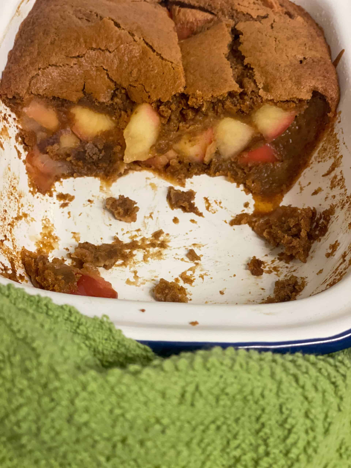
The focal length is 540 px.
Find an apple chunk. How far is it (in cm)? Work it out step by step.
Location: (141, 133)
Edge pixels: (132, 162), (149, 104)
Size in the image = sqrt((149 - 132)**2 + (162 - 104)**2) = 60 px
Actual size ~ 3.3 cm
Depth = focal length * actual size / size in the image = 540 * 3.3 / 60 = 29.7 cm
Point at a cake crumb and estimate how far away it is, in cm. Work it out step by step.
Location: (289, 228)
Edge pixels: (229, 223), (326, 230)
Size in the image = sqrt((326 - 229)**2 + (230 - 223)**2) = 97 px
Actual size ~ 5.2 cm
Depth = focal length * actual size / size in the image = 540 * 5.2 / 97 = 28.9 cm
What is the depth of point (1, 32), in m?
0.273
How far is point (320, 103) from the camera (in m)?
0.286
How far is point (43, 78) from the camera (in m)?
0.277
